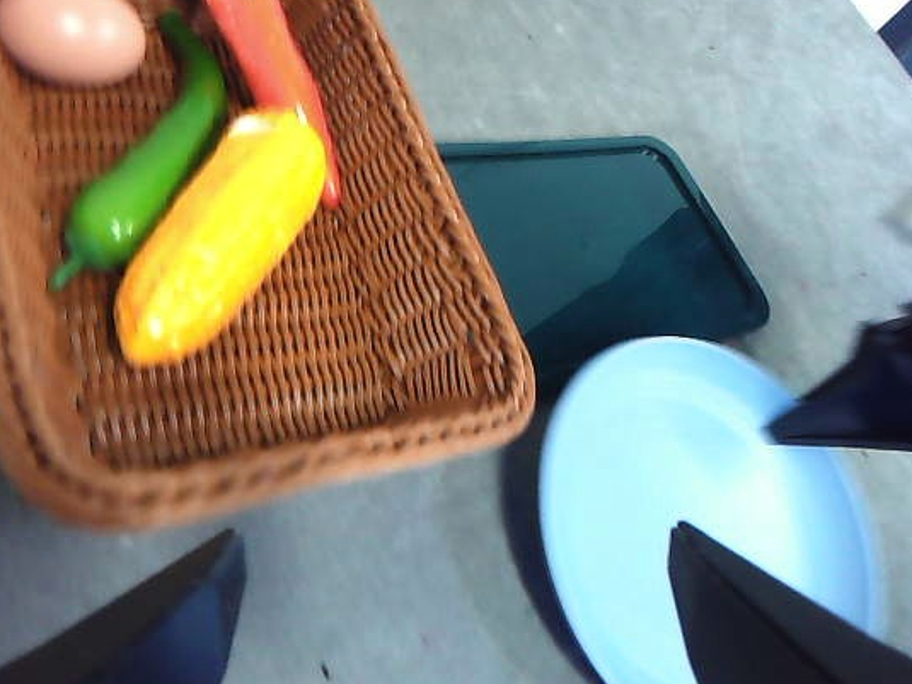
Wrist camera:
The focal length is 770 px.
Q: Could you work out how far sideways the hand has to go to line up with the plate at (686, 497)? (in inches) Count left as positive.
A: -4.7
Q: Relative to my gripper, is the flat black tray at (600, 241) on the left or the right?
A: right
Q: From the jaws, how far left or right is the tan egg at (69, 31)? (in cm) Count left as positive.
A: 16.8
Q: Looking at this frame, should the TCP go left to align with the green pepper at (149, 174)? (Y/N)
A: Y.
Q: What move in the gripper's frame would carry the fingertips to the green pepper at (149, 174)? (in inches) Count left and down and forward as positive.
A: [5.0, -1.2, 8.7]
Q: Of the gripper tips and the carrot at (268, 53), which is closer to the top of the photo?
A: The carrot at (268, 53).
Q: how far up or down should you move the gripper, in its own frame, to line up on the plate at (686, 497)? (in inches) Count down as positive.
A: 5.7
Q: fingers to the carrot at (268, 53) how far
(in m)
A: 0.319
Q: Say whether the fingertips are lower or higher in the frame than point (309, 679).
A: Higher.
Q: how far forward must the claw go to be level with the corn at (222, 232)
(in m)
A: 0.196
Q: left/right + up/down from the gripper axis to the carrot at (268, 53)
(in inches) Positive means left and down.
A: [3.6, -3.1]
